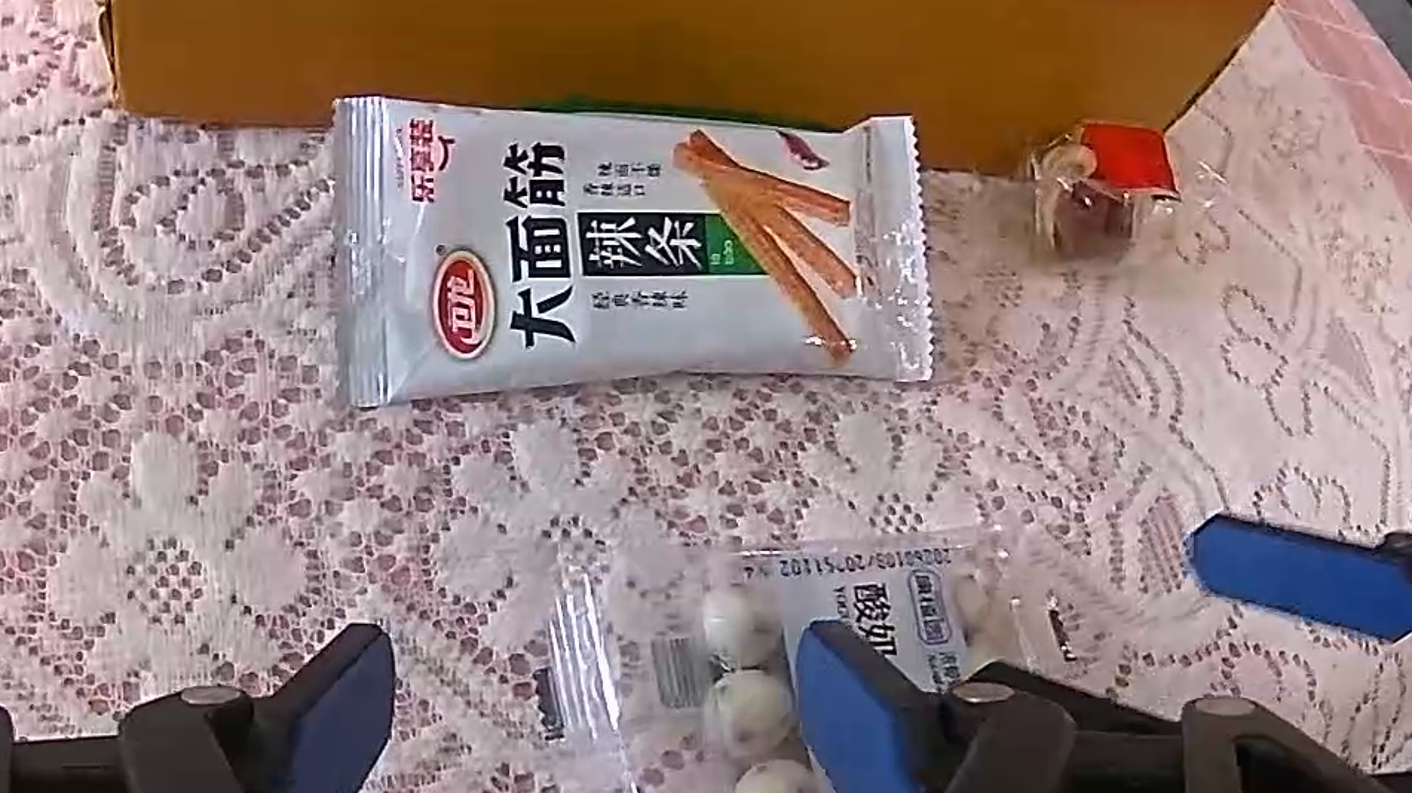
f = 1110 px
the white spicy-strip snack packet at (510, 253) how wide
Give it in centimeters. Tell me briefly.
To grasp the white spicy-strip snack packet at (510, 253), the gripper must open about 5.6 centimeters.

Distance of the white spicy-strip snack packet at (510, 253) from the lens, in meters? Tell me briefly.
The distance from the camera to the white spicy-strip snack packet at (510, 253) is 0.229 meters.

